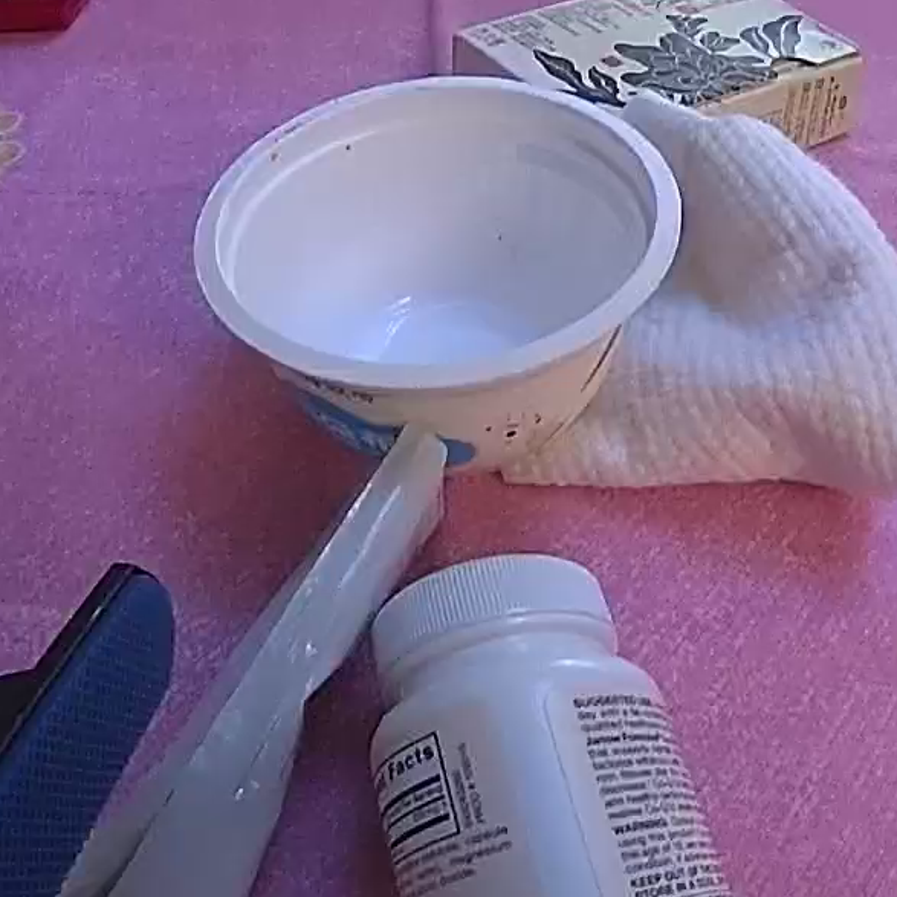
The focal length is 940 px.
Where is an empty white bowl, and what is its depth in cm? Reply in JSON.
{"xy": [440, 246], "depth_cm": 21.7}
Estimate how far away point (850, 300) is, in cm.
18.0
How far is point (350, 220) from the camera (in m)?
0.209
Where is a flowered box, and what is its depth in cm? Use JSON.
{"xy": [659, 51], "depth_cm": 27.1}
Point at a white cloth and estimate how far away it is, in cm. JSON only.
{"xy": [781, 338], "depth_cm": 18.5}
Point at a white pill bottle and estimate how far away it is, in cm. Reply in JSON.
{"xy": [567, 842], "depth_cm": 10.4}
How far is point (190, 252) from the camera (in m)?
0.239
